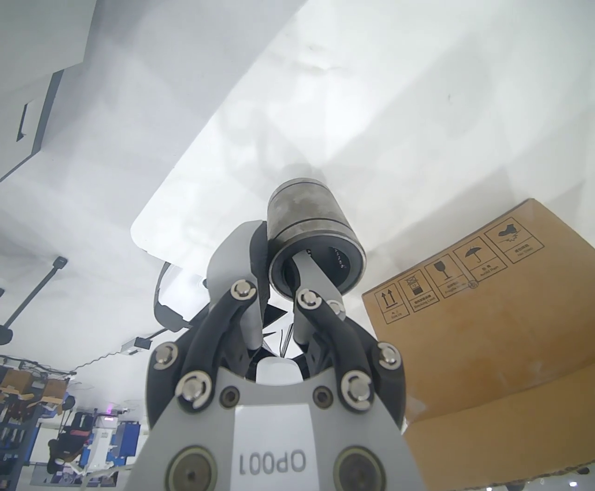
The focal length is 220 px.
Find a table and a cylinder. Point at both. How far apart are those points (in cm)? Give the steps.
Table: at (372, 116), depth ≈ 15.5 cm
Cylinder: at (313, 227), depth ≈ 11.7 cm
Difference in the image plane ≈ 9.4 cm
Depth difference = 15.5 - 11.7 = 3.8 cm
Total distance = √(difference in the image plane² + depth difference²) = √(9.4² + 3.8²) = 10.1 cm
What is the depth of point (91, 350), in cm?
195.1
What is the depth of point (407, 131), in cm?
16.5
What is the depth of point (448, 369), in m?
0.220
